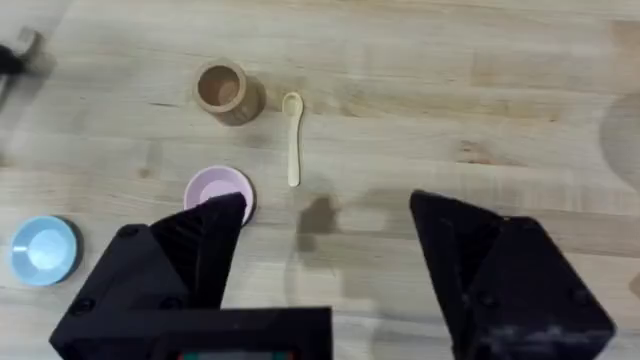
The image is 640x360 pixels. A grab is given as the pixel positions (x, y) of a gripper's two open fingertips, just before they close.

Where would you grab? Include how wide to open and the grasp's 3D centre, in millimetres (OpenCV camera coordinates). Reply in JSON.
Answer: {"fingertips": [[201, 120], [255, 72]], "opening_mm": 80, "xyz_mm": [-107, -88, 409]}

